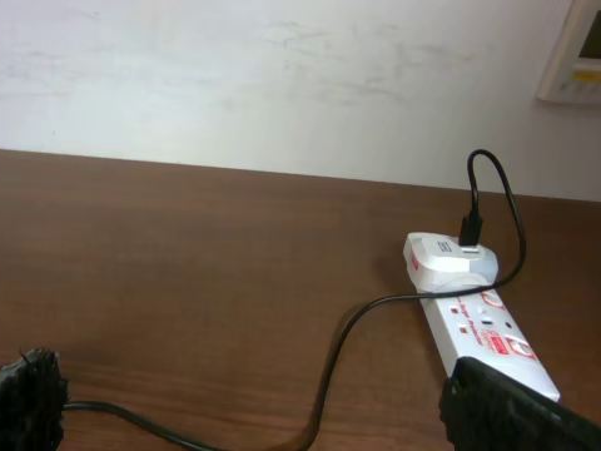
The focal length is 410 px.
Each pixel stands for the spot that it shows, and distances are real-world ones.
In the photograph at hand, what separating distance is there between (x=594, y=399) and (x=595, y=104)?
427 millimetres

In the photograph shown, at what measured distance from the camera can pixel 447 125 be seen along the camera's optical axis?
23.33 inches

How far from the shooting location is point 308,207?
1.759ft

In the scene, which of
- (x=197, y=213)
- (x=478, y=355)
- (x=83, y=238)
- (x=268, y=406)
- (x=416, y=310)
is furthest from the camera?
(x=197, y=213)

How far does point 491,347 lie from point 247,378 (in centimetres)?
18.2

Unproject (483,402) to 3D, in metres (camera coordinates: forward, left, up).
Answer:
(0.085, -0.036, -0.036)

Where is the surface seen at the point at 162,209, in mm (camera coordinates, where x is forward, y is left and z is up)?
(489, 171, 19)

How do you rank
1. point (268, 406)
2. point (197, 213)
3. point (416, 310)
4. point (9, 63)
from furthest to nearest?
point (9, 63), point (197, 213), point (416, 310), point (268, 406)

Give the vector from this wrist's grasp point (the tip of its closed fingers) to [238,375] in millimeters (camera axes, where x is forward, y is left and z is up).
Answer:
(199, 35, -75)

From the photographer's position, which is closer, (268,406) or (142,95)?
(268,406)

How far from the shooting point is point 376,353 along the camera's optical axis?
33.0cm

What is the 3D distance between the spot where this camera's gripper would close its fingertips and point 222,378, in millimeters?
213

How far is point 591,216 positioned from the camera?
24.05 inches

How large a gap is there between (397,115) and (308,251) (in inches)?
10.23

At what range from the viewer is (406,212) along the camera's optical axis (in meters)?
0.557

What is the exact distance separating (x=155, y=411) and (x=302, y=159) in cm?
42.9

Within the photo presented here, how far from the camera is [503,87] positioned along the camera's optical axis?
0.568 meters

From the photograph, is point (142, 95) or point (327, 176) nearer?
point (142, 95)

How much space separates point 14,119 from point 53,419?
64.3 centimetres

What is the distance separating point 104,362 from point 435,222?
0.419 meters

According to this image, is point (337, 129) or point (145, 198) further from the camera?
point (337, 129)

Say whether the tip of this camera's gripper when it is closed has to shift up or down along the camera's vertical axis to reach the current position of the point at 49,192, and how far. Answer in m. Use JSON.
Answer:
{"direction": "up", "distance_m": 0.078}

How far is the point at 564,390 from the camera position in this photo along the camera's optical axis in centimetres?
32.4

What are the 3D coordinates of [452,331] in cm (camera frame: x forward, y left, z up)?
(32.8, -11.7, -8.2)

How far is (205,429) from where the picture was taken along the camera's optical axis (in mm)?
254

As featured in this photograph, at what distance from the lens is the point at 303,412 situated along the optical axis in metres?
0.275

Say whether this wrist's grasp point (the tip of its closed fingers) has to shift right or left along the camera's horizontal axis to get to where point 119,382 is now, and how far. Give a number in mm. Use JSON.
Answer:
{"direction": "left", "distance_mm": 116}
